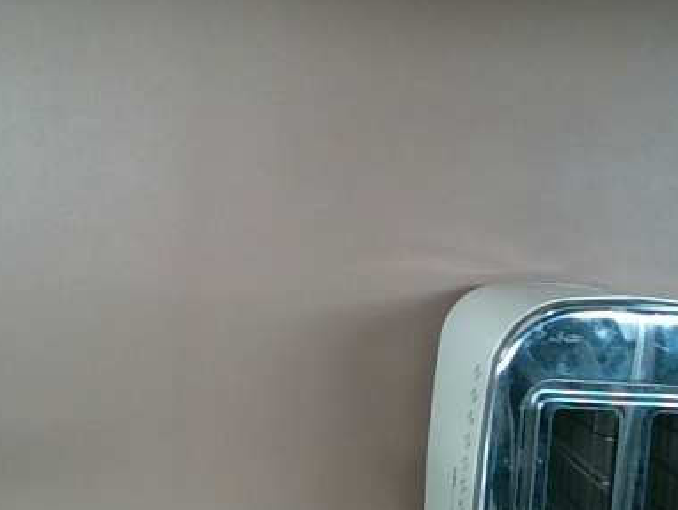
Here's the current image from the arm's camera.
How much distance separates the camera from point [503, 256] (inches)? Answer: 21.1 inches
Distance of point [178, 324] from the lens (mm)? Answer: 525 millimetres
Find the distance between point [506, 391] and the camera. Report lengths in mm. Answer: 354 millimetres
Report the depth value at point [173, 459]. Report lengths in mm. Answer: 526 millimetres
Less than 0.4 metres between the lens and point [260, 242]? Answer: no
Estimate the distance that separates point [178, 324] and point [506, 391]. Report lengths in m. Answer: 0.272 metres
